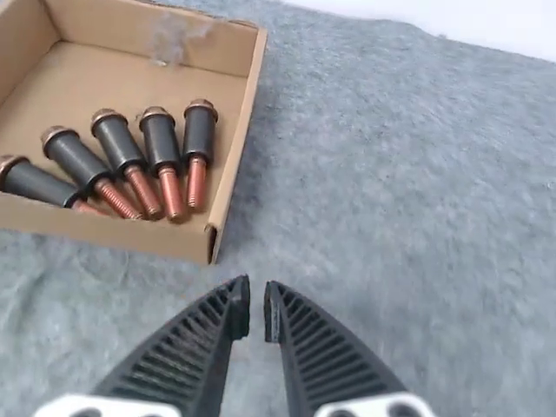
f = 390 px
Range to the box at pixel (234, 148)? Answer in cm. Approx. 18.9 cm
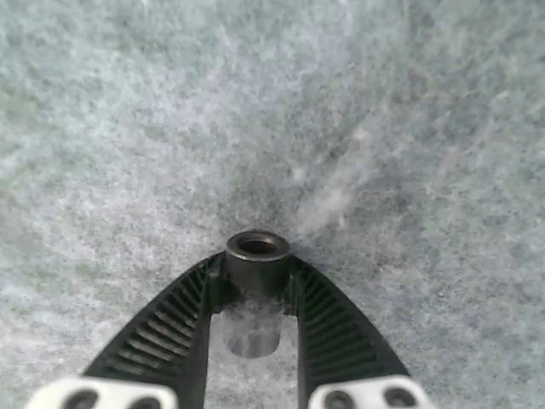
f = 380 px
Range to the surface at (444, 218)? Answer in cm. Approx. 11.4 cm
